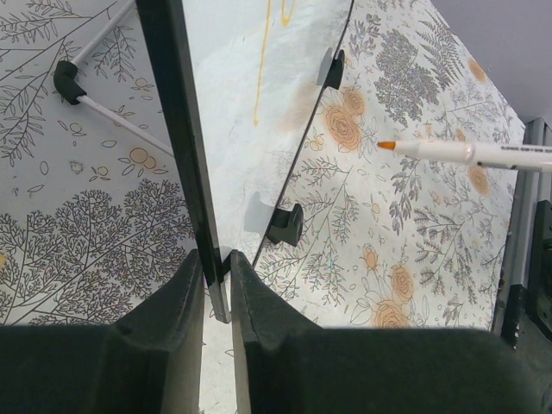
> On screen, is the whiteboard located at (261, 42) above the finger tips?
Yes.
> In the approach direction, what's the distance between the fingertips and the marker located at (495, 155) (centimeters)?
2.6 cm.
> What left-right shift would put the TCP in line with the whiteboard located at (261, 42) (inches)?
Right by 0.5 in.
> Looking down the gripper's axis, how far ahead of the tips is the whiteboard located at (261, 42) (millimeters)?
19 mm.
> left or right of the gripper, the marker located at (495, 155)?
Right.
